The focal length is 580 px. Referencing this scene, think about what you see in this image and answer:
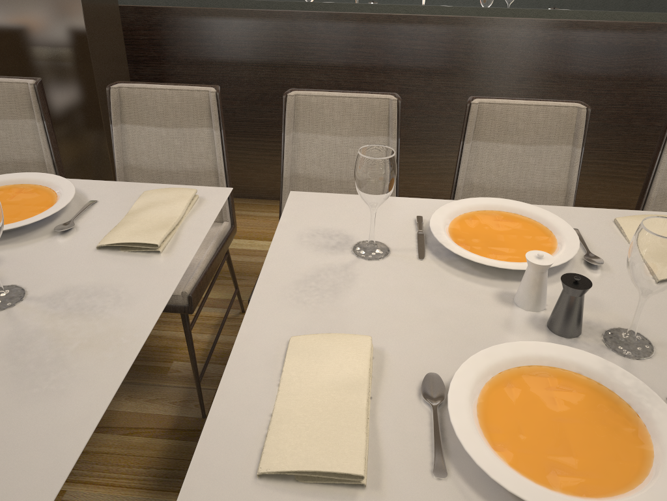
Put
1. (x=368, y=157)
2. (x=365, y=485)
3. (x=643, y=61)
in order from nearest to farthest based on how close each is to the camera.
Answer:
(x=365, y=485), (x=368, y=157), (x=643, y=61)

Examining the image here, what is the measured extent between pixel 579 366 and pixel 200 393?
121 cm

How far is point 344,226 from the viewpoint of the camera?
1343 millimetres

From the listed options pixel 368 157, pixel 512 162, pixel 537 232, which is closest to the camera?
pixel 368 157

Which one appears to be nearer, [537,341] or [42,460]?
[42,460]

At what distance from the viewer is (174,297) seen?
5.18 ft

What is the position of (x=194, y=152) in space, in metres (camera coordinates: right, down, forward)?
(-0.45, -0.24, 1.88)

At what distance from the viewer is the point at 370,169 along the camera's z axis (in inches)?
44.1

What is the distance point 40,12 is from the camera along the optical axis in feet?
7.19

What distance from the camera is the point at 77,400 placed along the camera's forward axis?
86 cm

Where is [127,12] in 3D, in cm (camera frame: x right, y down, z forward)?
(-98, -101, 274)

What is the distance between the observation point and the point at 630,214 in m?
1.42

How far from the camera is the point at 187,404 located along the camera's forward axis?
73.2 inches

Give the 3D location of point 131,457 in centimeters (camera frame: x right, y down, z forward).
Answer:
(-59, 67, 168)

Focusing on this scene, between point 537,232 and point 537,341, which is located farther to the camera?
point 537,232

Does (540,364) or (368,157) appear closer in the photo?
(540,364)

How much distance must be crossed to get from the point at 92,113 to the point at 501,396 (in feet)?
6.83

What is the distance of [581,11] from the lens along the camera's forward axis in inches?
106

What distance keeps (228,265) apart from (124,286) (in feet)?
3.19

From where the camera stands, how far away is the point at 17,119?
1894mm

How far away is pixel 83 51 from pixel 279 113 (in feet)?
3.18

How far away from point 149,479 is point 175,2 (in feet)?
7.20

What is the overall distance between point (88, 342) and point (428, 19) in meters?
2.18
